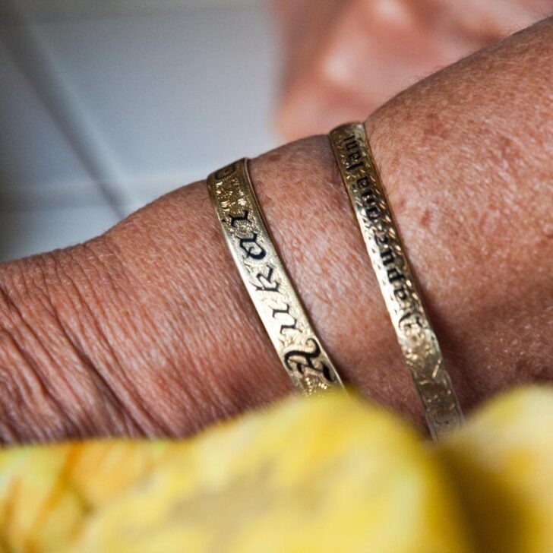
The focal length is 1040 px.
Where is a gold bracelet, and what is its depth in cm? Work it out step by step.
Position in the image: (396, 278)
Edges: (343, 125), (448, 431)
Span in pixels = √((448 − 343)² + (431 − 125)²) = 324 px
Real span ≈ 5.5 cm
Depth = focal length × real span ÷ span in pixels = 1040 × 5.5 ÷ 324 = 17.7 cm
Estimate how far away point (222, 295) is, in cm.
18.8
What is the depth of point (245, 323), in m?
0.19
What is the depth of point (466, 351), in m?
0.19
